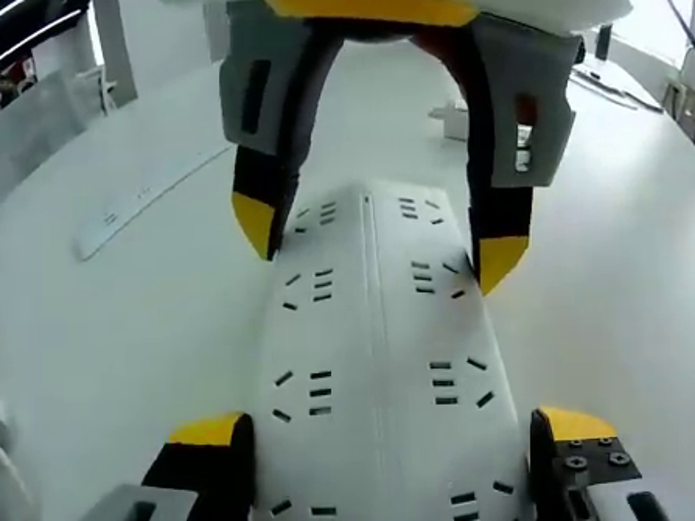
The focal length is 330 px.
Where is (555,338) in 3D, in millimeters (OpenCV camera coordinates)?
(99, 38, 132)

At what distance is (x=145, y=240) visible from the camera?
215 millimetres

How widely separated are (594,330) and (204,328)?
20.1 cm

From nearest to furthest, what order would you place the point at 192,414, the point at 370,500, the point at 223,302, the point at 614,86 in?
the point at 370,500 < the point at 192,414 < the point at 223,302 < the point at 614,86

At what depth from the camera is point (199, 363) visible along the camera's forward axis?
5.63 inches

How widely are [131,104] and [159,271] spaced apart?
2.223 ft

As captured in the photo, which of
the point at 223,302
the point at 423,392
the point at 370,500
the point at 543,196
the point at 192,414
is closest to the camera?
the point at 370,500

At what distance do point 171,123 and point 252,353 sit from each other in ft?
1.35

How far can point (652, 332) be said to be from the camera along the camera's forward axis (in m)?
0.12

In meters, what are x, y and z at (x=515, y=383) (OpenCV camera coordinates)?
(0.071, 0.053, 0.121)

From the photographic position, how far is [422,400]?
94 millimetres

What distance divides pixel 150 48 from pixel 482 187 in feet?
8.70

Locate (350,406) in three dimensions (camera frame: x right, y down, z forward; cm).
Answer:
(0.0, 4.5, 9.4)

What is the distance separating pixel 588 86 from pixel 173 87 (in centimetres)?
90.5

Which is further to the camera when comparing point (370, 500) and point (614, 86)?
point (614, 86)

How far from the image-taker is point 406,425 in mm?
88

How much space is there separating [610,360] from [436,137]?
0.23m

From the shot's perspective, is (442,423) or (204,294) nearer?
(442,423)

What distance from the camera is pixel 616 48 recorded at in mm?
995

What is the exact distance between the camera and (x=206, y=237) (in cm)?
20.8

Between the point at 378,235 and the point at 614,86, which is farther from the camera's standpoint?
the point at 614,86

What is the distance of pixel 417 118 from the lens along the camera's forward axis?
312mm

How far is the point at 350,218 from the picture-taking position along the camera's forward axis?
0.15 m
